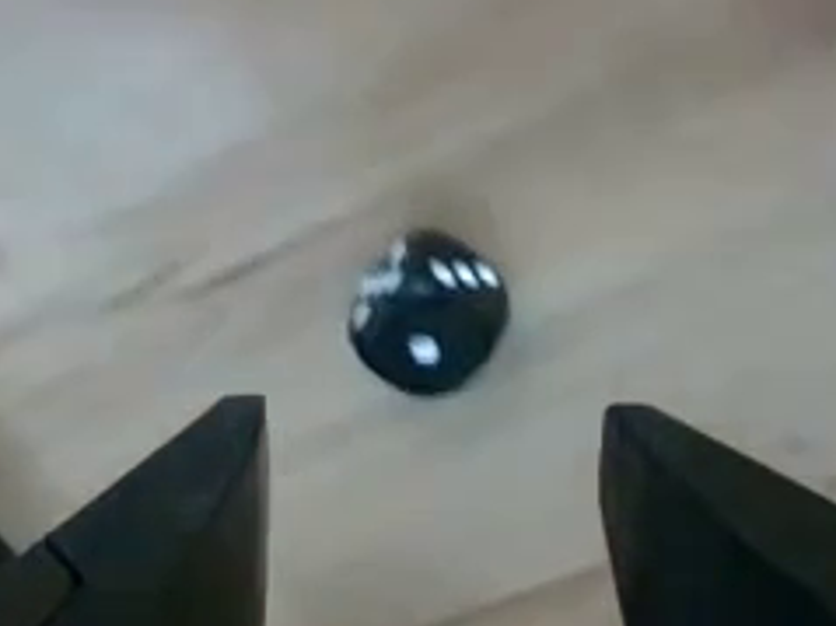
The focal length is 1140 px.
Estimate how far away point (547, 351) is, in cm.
14.2
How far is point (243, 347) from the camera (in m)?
0.15
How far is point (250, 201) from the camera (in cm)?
13.6
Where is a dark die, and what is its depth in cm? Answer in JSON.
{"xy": [435, 295], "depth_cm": 13.5}
